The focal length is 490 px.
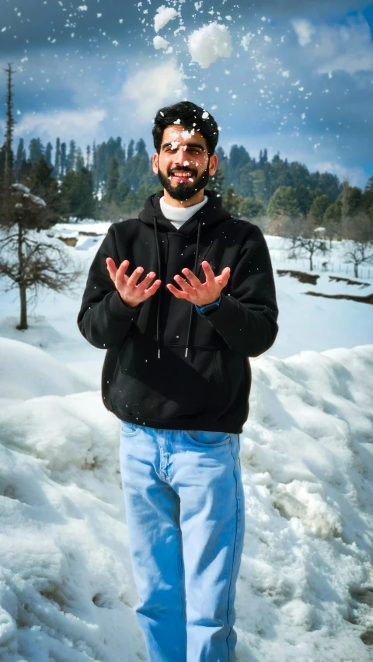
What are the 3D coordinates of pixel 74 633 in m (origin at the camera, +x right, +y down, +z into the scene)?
(-0.37, 0.99, 1.62)

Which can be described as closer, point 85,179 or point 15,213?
point 15,213

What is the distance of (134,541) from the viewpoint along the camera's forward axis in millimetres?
1724

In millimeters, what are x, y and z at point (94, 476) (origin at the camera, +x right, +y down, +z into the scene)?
(-494, 781, 2652)

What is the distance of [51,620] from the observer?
5.17 ft

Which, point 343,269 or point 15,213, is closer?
point 15,213

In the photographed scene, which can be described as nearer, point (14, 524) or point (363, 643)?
point (14, 524)

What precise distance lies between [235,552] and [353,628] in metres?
1.23

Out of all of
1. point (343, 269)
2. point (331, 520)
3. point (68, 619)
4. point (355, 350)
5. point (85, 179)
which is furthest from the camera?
point (85, 179)

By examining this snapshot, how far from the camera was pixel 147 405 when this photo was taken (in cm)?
163

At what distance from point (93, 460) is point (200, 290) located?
1632 millimetres

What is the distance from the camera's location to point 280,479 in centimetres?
322

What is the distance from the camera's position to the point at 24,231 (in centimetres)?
1623

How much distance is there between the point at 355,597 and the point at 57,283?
47.0ft

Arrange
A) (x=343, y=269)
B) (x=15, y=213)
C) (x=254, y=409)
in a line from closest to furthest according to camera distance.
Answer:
1. (x=254, y=409)
2. (x=15, y=213)
3. (x=343, y=269)

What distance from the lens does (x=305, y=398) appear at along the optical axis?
436cm

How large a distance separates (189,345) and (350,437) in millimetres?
2818

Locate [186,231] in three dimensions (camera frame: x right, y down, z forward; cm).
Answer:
(0, -34, 171)

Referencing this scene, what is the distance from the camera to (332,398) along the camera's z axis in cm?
467

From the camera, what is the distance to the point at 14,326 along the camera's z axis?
17125 mm

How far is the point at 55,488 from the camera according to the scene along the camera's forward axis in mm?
2246

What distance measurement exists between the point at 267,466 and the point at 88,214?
1747 inches

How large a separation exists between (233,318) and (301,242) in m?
31.7
